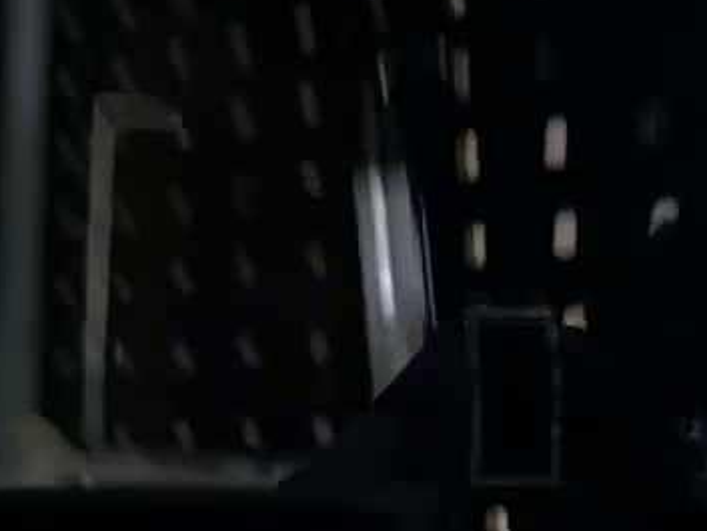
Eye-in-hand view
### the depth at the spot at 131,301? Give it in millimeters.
About 295 mm.

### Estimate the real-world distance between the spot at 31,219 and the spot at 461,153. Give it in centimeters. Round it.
About 21 cm.

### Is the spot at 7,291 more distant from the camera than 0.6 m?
Nope.

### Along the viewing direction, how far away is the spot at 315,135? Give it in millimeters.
About 260 mm.

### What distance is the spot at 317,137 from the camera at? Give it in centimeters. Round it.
About 26 cm.

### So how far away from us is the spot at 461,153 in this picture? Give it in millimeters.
About 230 mm.

